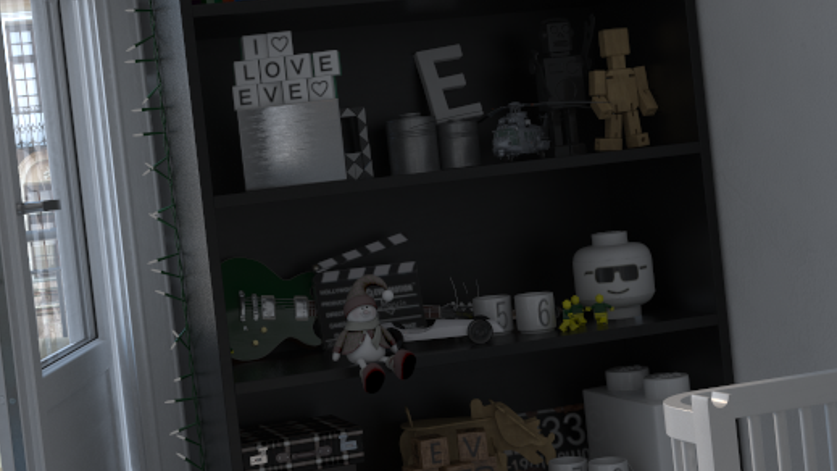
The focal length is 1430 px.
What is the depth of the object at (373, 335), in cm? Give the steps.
Edges: (373, 275), (373, 393)
True size ≈ 19.3 cm
Size in the image = 393 − 275 = 118 px
Distance from the camera = focal length × true size / size in the image = 1430 × 19.3 / 118 = 233.9 cm
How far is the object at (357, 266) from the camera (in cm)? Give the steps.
Edges: (313, 300), (417, 274)
True size ≈ 19.5 cm
Size in the image = √((417 − 313)² + (300 − 274)²) = 107 px
Distance from the camera = focal length × true size / size in the image = 1430 × 19.5 / 107 = 260.6 cm
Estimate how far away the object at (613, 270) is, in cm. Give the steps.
Edges: (613, 231), (613, 320)
True size ≈ 16.3 cm
Size in the image = 320 − 231 = 89 px
Distance from the camera = focal length × true size / size in the image = 1430 × 16.3 / 89 = 261.9 cm
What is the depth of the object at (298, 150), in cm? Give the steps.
Edges: (241, 150), (342, 138)
True size ≈ 17.2 cm
Size in the image = √((342 − 241)² + (150 − 138)²) = 102 px
Distance from the camera = focal length × true size / size in the image = 1430 × 17.2 / 102 = 241.1 cm
